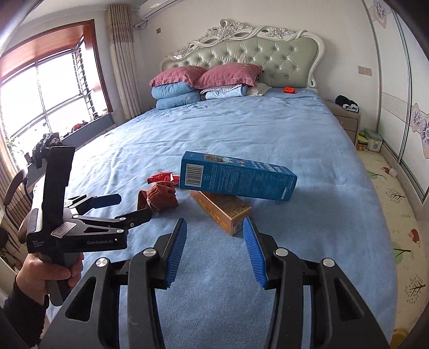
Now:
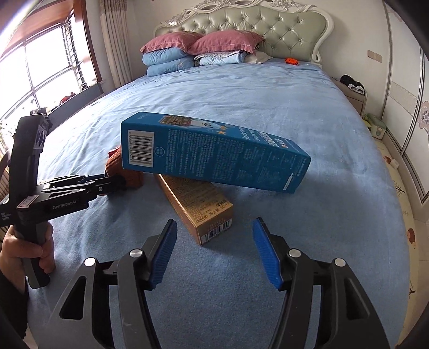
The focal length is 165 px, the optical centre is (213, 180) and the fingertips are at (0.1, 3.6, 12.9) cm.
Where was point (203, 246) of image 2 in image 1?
[233, 236]
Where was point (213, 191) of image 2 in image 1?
[238, 201]
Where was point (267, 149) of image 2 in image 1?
[269, 173]
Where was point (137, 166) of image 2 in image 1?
[189, 187]
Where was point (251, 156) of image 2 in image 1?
[260, 178]
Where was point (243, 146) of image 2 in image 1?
[254, 172]
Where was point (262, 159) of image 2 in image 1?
[266, 180]
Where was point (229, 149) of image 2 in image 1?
[247, 175]
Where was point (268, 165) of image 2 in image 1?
[270, 183]
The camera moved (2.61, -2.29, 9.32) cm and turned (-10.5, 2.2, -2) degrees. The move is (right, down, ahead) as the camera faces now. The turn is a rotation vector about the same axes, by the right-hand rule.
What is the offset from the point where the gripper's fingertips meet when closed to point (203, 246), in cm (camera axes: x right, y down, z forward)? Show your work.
Same point in image 1: (233, 236)
Lens distortion: small
Corrected for the turn = (233, 236) rotated by (10.5, -2.2, 2) degrees = (224, 204)
Shift in y = 204 - 246 = -42 px
Pixels from centre = 204 - 180 = 24 px
Depth = (focal length * move down - pixels from centre * move ahead) / shift = (165 * (-2.29) - 24 * 9.32) / (-42) = (-377.85 - 223.68) / (-42) = -601.53 / (-42) = 14.3 cm
Right of the camera ≈ -0.9 cm
Down from the camera ≈ 6.1 cm
From the fingertips = (right, down, depth) - fingertips = (-0.9, 6.1, 14.3) - (0.1, 3.6, 12.9) = (-1.0, 2.5, 1.4) cm
If I closed now, would that point be between the fingertips? no
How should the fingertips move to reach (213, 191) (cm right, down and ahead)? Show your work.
Same point in image 1: (238, 201)
Lens distortion: small
Corrected for the turn = (238, 201) rotated by (10.5, -2.2, 2) degrees = (231, 171)
Shift in y = 171 - 191 = -20 px
Pixels from centre = 171 - 180 = -9 px
Depth = (focal length * move down - pixels from centre * move ahead) / shift = (165 * (-2.29) - (-9) * 9.32) / (-20) = (-377.85 - (-83.88)) / (-20) = -293.97 / (-20) = 14.7 cm
Right of the camera = (x - centre x) * depth / focal length = (213 - 213) * 14.7 / 165 = 0.0 cm
Down from the camera = (y - centre y) * depth / focal length = (191 - 180) * 14.7 / 165 = 1.0 cm
From the fingertips = (right, down, depth) - fingertips = (0.0, 1.0, 14.7) - (0.1, 3.6, 12.9) = (-0.1, -2.6, 1.8) cm
If I closed now, would that point be between the fingertips? no
